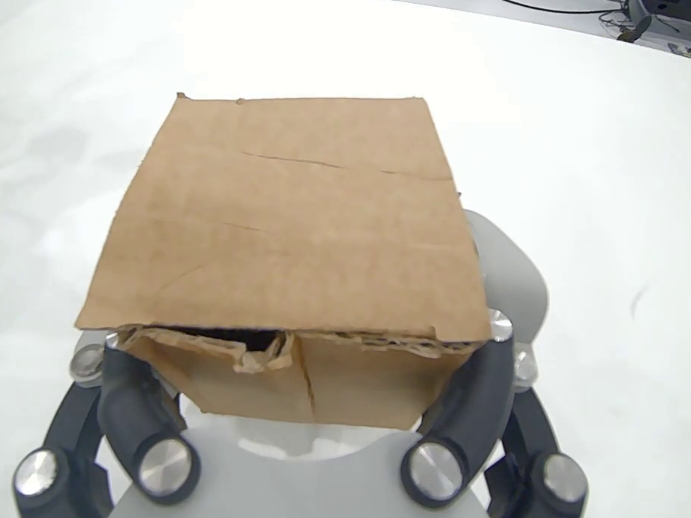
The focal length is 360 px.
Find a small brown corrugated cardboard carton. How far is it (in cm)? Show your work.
Location: (289, 260)
Opposite edges: (99, 259), (477, 264)
Size in the image = √((477 - 99)² + (264 - 259)²) = 378 px
Actual size ≈ 8.2 cm
Distance = focal length · actual size / size in the image = 360 · 8.2 / 378 = 7.8 cm
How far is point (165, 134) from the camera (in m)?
0.10
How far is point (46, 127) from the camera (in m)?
0.27
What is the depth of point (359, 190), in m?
0.09
